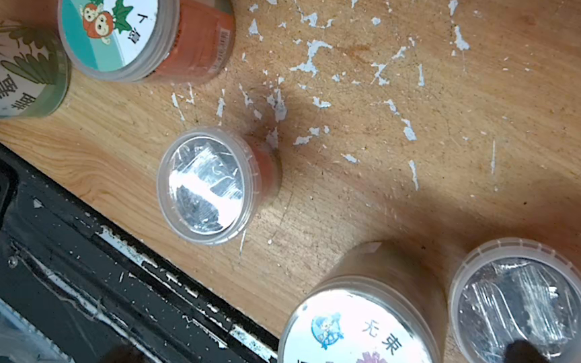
Operator: The spot at (378, 199) — depth? (Unit: centimetres) Number only.
Robot: 31.4
Operator: Give the 3D distance separating the spot at (129, 129) and the spot at (26, 58). (Unit: centimetres) Number only.
Robot: 9.4
Operator: What distance is the spot at (150, 91) from the camera at? (Unit: centimetres) Number only.
Robot: 37.7
Operator: Judging from the image, how far is the spot at (378, 199) from the spot at (79, 182)? (Unit: centimetres) Number only.
Robot: 26.6
Operator: The spot at (569, 81) is how far from the camera? (Unit: centimetres) Number only.
Robot: 25.9
Operator: what's the real distance the spot at (569, 81) to the spot at (373, 157)
(Unit: centimetres) Number only.
Robot: 13.0
Operator: Is it more than 20 centimetres from the camera to the spot at (373, 157)?
Robot: Yes
Operator: The spot at (26, 58) is how far from the camera? (Unit: centimetres) Number only.
Robot: 36.9
